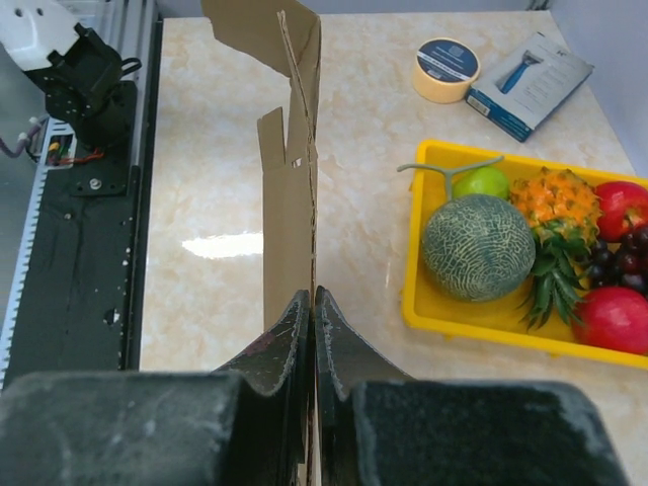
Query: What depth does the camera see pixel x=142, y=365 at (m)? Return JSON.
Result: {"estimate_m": 0.432}
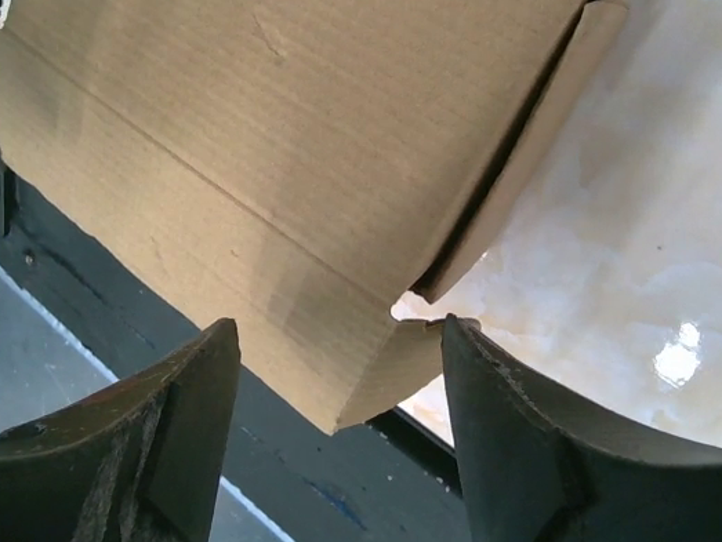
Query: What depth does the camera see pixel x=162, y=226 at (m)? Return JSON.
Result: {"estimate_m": 0.172}
